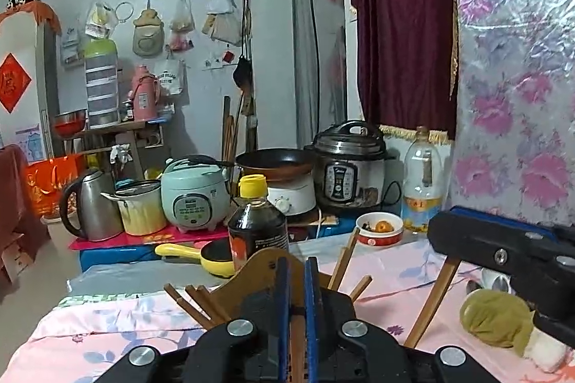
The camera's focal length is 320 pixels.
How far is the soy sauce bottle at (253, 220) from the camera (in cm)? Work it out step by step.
True size ≈ 7.1 cm
Edge pixels: (227, 225), (284, 215)
Apparent size = √((284 − 227)² + (225 − 215)²) = 58 px
Depth = focal length × true size ÷ apparent size = 320 × 7.1 ÷ 58 = 39.2 cm
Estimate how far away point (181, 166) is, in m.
0.934
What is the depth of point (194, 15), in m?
2.065
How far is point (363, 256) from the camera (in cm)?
68.0
